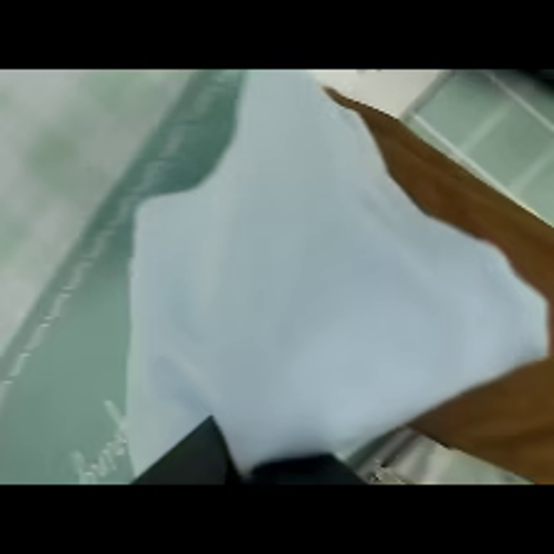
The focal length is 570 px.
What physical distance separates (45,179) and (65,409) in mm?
217

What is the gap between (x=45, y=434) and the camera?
558mm

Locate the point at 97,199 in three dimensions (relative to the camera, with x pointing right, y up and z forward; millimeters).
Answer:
(-125, 95, 495)

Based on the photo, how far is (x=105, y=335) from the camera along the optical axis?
1.717 ft

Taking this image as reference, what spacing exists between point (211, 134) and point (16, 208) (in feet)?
0.623

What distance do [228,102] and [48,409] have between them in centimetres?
33.2

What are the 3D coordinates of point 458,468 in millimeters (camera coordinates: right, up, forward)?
(193, -142, 502)

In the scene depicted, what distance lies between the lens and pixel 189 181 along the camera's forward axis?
1.569 ft

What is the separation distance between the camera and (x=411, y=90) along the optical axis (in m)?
0.432

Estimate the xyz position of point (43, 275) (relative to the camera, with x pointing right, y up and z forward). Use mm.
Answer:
(-181, 29, 520)

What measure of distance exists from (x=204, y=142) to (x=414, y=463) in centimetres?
33.5

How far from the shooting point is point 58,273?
20.34 inches

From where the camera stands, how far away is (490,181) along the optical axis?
0.438 m

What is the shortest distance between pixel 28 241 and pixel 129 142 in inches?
5.17

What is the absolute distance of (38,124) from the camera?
48.8 cm

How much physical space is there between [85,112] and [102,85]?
0.089 feet

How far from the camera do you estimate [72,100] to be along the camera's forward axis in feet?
1.572

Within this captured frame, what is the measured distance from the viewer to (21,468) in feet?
1.876
